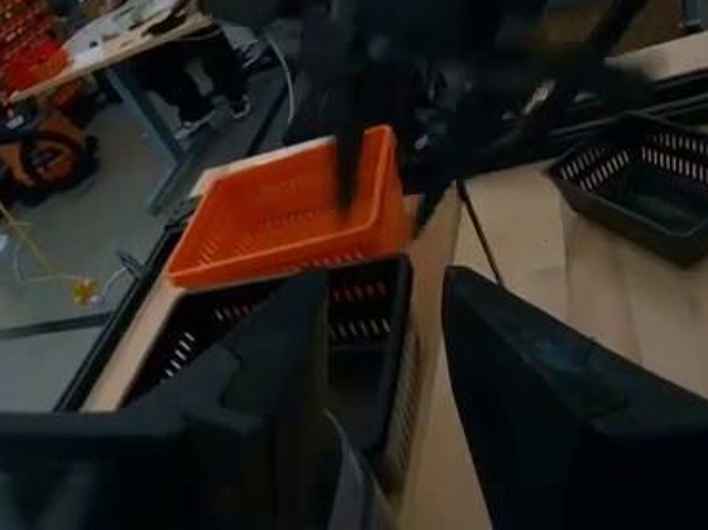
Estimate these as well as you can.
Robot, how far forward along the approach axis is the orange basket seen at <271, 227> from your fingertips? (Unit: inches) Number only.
13.9
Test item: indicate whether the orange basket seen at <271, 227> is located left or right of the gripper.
left
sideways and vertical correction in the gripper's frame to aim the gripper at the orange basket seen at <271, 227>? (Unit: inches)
left 2.5, down 5.4
